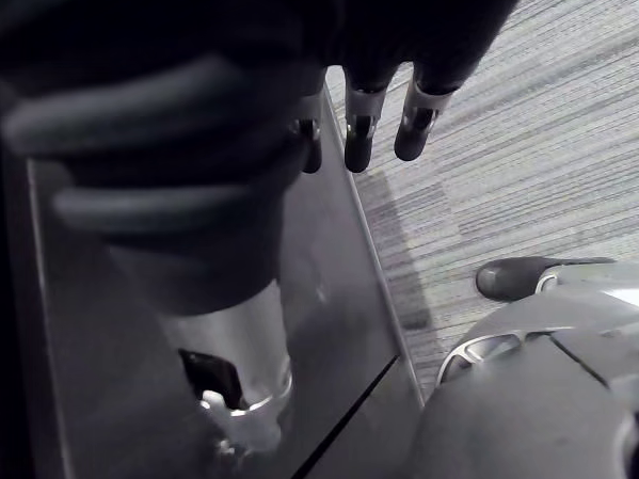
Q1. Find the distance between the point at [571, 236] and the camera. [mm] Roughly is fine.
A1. Roughly 563mm from the viewpoint.

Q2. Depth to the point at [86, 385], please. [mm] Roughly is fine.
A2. The point at [86, 385] sits about 105mm away.

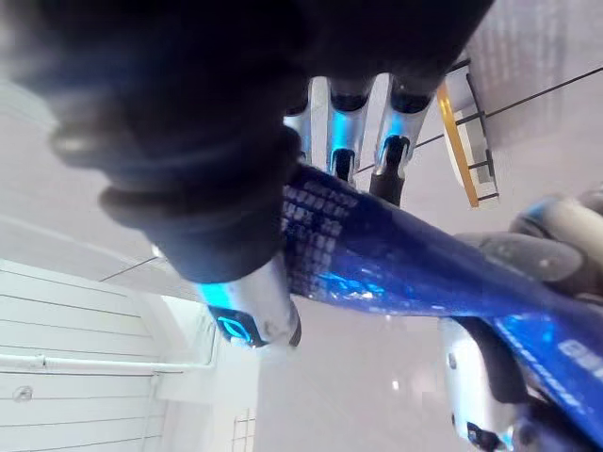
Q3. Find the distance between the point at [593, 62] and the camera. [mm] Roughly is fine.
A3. Roughly 392mm from the viewpoint.

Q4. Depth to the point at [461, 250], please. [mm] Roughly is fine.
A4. The point at [461, 250] sits about 99mm away.

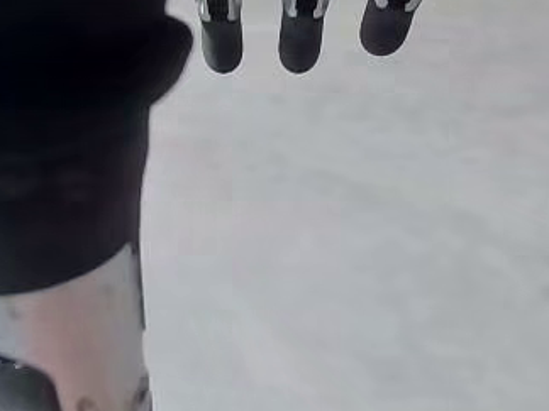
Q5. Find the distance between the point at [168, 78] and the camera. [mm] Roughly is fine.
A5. Roughly 66mm from the viewpoint.

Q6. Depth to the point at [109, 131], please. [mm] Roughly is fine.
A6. The point at [109, 131] sits about 60mm away.

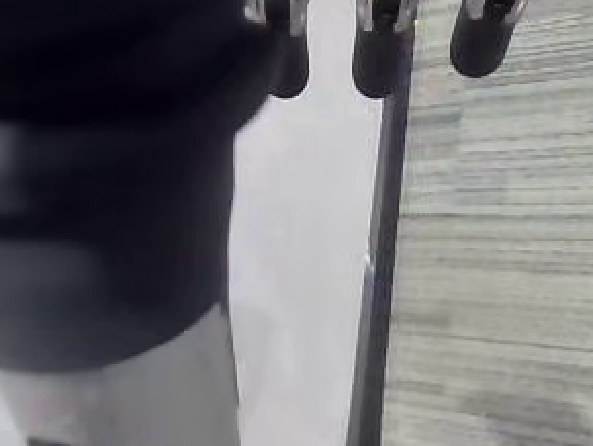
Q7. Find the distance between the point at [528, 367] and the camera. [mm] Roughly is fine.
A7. Roughly 626mm from the viewpoint.

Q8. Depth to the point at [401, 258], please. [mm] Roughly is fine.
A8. The point at [401, 258] sits about 727mm away.

